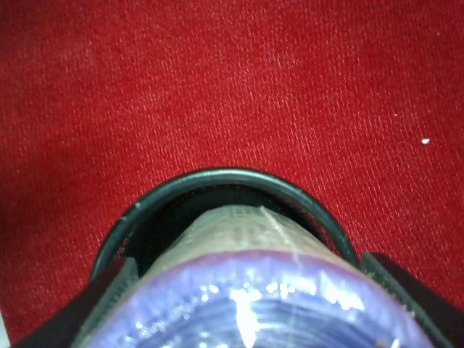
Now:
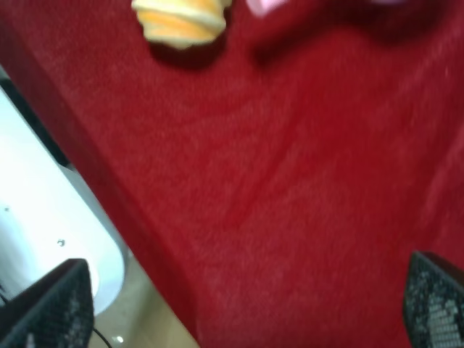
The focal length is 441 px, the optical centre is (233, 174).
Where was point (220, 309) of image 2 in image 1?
out of view
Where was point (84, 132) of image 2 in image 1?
out of view
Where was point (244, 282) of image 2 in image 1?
out of view
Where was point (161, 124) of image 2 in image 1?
out of view
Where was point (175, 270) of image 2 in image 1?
out of view
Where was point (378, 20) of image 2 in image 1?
out of view
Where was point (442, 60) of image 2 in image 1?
out of view
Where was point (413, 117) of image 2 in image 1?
out of view
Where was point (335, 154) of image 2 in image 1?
out of view
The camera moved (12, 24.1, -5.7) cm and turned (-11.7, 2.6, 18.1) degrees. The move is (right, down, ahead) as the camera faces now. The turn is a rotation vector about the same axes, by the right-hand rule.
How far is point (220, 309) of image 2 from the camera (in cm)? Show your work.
Match in image 1: out of view, so can't triangulate
Depth ≈ 36.1 cm
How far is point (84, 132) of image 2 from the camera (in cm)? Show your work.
Match in image 1: out of view, so can't triangulate
Depth ≈ 33.1 cm
